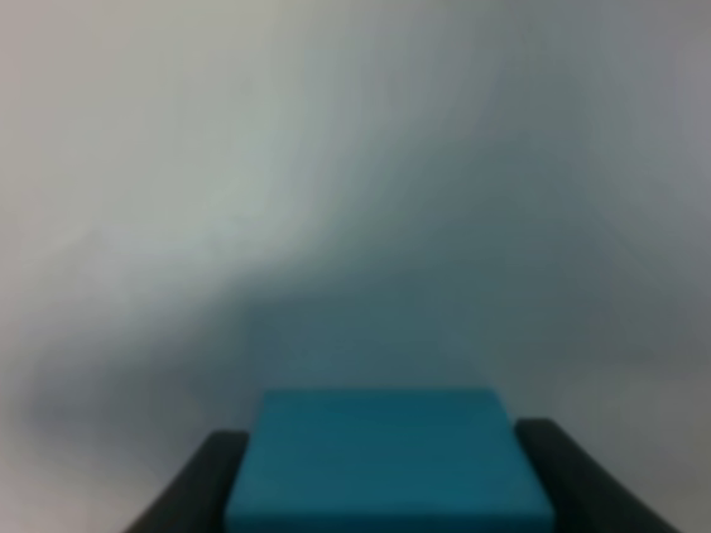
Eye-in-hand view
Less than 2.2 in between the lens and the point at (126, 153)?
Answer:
No
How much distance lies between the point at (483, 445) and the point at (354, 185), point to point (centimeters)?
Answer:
4.8 cm
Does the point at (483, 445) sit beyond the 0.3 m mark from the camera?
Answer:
No
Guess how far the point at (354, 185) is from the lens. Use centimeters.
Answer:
13.0 cm
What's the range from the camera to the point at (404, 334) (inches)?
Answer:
5.3 in
